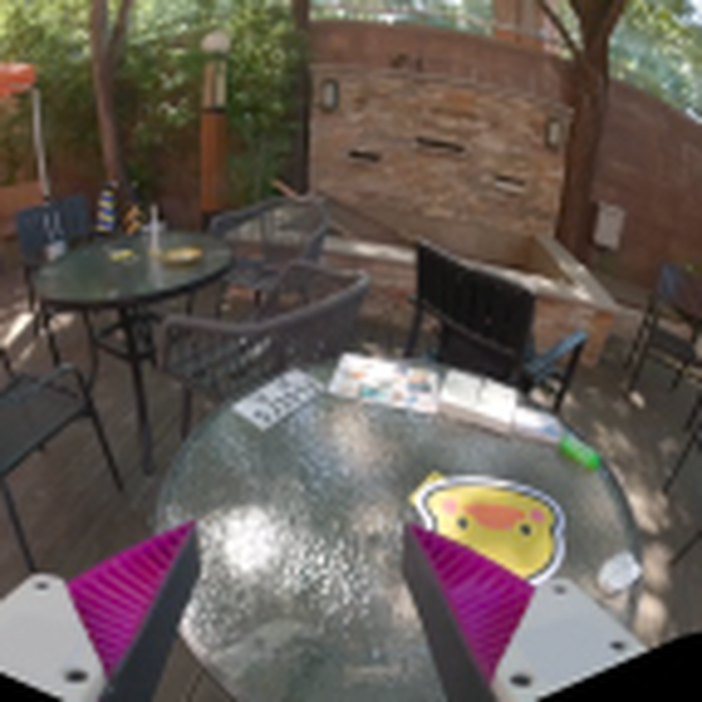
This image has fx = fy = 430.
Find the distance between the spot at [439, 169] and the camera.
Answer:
3.92 m.
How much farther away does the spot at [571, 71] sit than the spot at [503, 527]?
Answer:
2.66 m.
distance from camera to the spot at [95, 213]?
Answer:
3.91 m.
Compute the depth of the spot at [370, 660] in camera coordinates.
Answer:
0.39 m.
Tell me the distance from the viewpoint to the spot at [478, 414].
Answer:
0.78 m.
